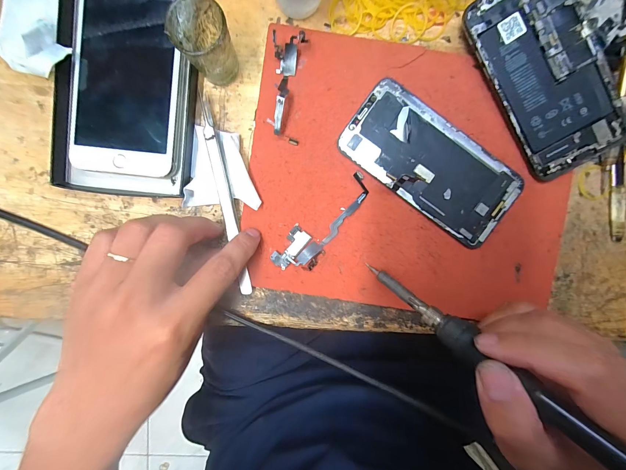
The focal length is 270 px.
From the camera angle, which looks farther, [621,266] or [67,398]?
[621,266]

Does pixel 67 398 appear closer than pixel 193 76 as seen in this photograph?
Yes

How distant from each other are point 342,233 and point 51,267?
23.8 centimetres

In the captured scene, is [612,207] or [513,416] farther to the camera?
[612,207]

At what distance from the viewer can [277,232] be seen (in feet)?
0.714

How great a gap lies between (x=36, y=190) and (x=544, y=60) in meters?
0.397

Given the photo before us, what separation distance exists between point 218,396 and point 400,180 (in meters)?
0.363

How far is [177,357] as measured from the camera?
0.162 meters

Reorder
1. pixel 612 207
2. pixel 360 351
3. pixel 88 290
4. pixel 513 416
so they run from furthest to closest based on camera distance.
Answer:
1. pixel 360 351
2. pixel 612 207
3. pixel 88 290
4. pixel 513 416

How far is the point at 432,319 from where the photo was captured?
18.0cm

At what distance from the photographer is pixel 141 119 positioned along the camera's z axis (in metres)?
0.201

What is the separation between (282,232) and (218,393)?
28.2cm

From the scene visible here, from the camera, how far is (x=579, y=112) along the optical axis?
0.658ft

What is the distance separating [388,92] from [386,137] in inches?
1.32

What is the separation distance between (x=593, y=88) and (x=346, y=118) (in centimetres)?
17.8

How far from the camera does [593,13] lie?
211 mm

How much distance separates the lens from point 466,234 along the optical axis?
0.215m

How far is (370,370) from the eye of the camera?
36.7 cm

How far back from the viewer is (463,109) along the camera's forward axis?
0.213 m

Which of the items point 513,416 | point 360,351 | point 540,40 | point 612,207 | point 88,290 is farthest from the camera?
point 360,351

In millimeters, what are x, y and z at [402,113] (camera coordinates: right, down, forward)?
(70, -94, 211)

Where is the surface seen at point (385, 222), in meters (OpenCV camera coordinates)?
(0.058, -0.010, 0.218)

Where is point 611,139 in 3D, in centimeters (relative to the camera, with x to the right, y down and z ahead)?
(22.2, -7.1, 20.2)
